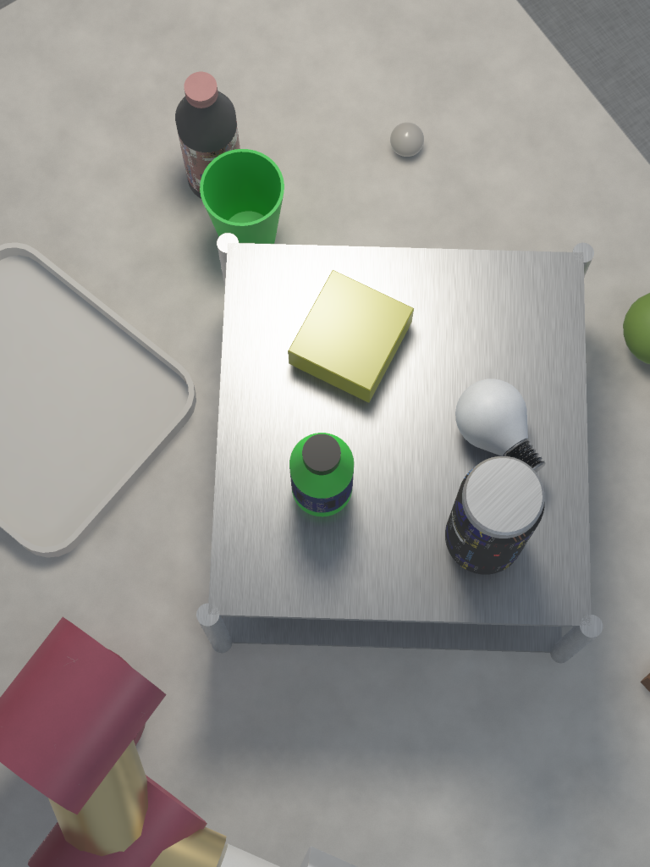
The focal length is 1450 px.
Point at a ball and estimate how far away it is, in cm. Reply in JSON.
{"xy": [406, 139], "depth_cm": 146.5}
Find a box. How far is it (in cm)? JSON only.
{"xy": [350, 335], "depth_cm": 122.8}
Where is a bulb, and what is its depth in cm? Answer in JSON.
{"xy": [497, 421], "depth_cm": 118.4}
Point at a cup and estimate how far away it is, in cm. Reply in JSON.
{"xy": [244, 196], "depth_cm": 144.8}
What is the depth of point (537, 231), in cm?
147.2
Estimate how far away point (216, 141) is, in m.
1.361
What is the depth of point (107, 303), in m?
1.451
